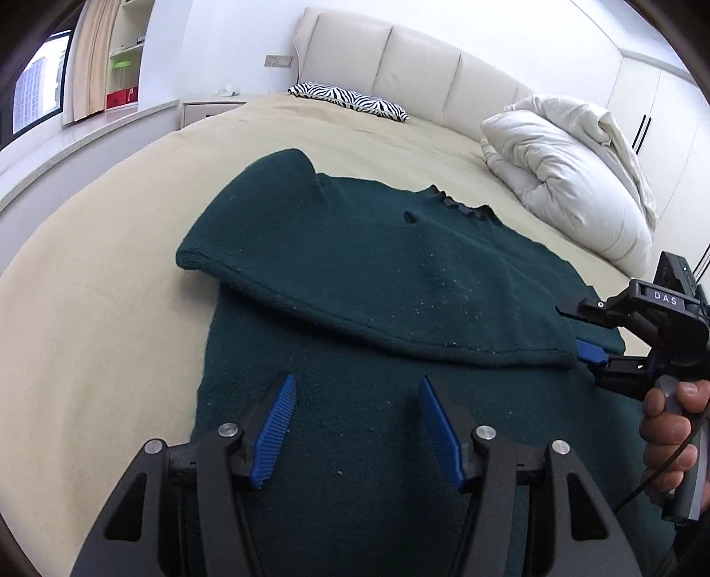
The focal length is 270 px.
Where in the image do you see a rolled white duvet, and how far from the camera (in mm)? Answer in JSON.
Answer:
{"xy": [572, 178], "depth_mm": 435}

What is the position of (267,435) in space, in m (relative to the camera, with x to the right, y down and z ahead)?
(-0.028, 0.041, 0.078)

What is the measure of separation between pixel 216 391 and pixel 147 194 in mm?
230

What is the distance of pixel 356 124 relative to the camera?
2.136 feet

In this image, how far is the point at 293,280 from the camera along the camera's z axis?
0.147 meters

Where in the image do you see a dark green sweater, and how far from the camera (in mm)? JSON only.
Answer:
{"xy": [377, 274], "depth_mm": 174}

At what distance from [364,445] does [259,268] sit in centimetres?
10.4

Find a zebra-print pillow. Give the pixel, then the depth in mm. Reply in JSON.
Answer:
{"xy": [350, 100], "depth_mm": 1083}

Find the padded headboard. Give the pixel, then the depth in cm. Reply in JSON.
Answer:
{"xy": [422, 84], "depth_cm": 123.6}

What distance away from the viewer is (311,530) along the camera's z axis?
78 mm

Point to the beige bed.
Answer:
(88, 311)

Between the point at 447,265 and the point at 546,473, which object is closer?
the point at 546,473

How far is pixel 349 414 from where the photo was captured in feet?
0.381

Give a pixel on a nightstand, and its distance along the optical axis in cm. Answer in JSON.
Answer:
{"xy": [209, 108], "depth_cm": 113.6}

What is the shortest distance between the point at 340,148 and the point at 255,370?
446 mm

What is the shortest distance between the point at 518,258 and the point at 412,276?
206mm

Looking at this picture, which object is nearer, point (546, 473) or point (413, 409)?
point (546, 473)

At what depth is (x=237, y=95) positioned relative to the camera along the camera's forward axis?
4.365 feet

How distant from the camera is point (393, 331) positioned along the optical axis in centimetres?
14.6

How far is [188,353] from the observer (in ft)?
0.378

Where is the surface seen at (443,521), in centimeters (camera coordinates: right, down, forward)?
(3.9, 9.5, 8.9)

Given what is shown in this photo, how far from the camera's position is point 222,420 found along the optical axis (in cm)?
9.6

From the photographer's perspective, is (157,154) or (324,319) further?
(157,154)
